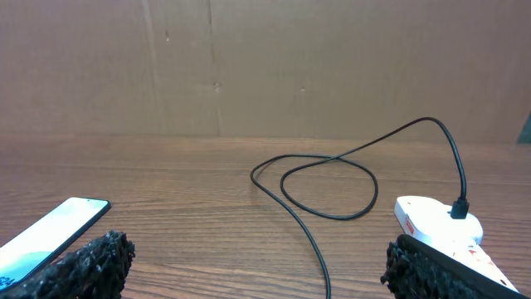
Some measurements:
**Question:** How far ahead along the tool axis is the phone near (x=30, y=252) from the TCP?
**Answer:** 6.6 in.

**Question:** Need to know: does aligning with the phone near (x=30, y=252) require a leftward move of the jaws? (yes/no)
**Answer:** Yes.

